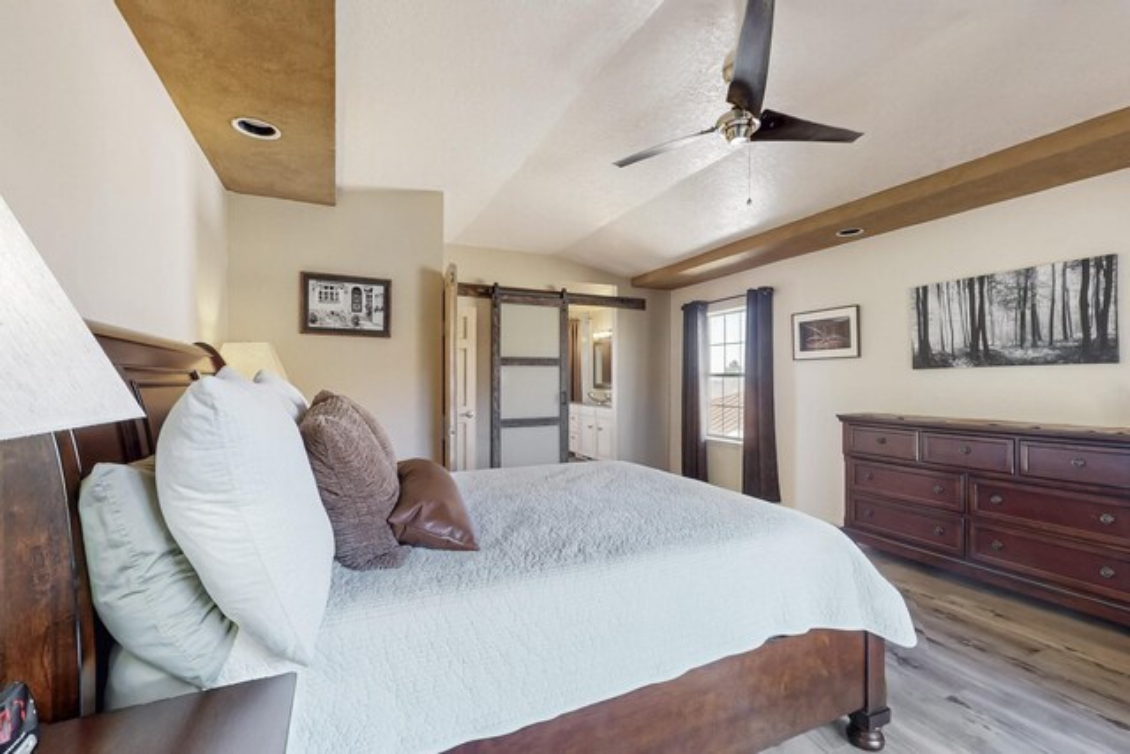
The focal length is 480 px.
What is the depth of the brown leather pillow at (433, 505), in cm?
137.3
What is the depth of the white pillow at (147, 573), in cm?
82.8
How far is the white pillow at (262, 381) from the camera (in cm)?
172.2
